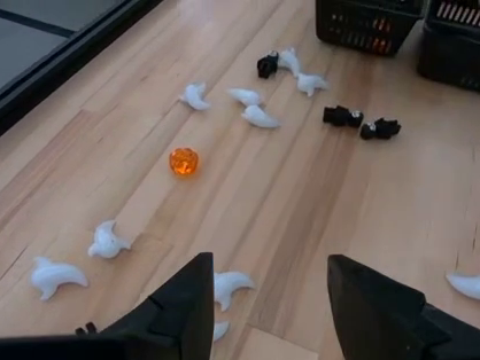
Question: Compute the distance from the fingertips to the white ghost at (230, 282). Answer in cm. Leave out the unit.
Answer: 13.0

